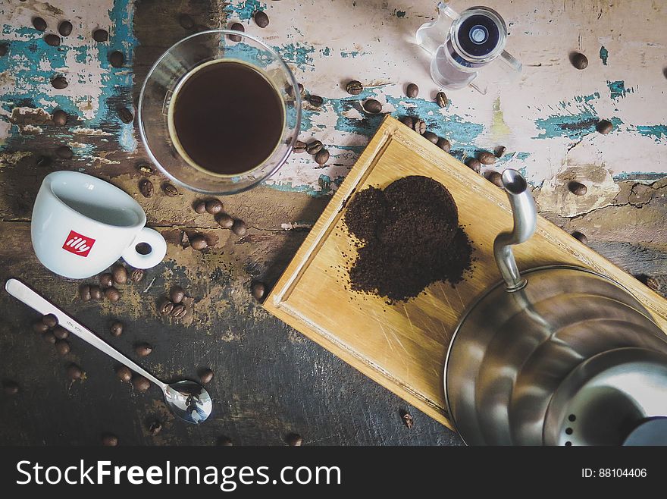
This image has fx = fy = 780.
How wide is the glass coffee cup @ (219, 111) where the fingers would close on it in cm? Round it. Number only.
9
Any idea how wide the ground coffee pile is in cm? Round it. Number only.
8
Find the true width of the spoon bowl. I need it in cm. Round it. Number only.
2
Estimate the white espresso cup @ (89, 226)'s real width, not how big it looks in the image. I need it in cm. Round it. Number only.
5
Estimate how far from the lens the white espresso cup @ (89, 226) is. I need it in cm. Round it. Number only.
41
